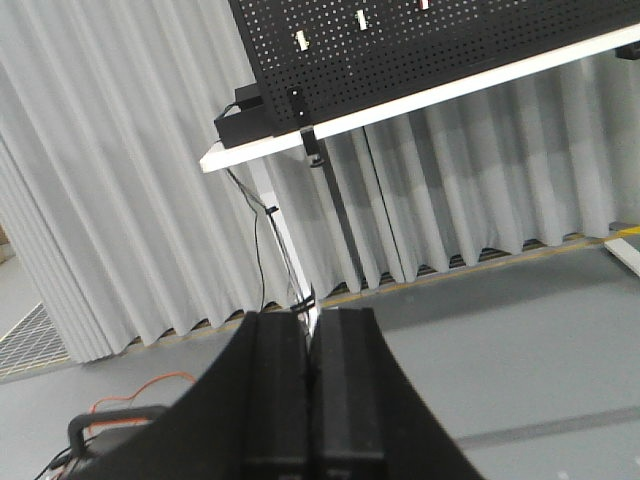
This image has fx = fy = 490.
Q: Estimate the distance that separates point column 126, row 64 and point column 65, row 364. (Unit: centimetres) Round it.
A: 135
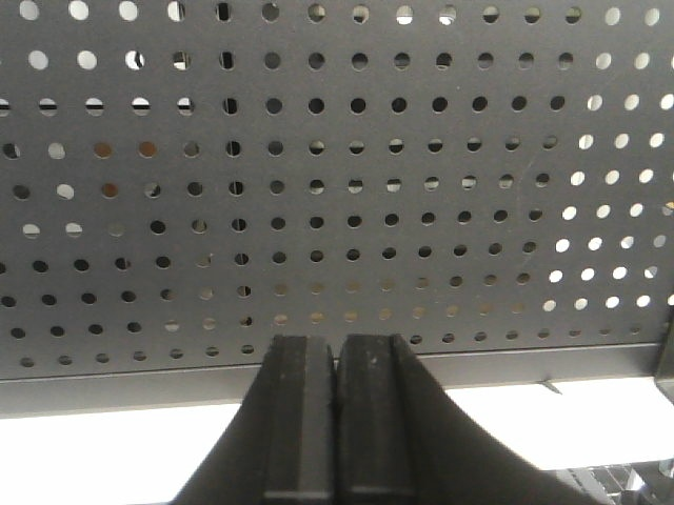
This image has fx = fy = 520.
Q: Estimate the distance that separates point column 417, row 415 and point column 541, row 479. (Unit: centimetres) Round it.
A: 2
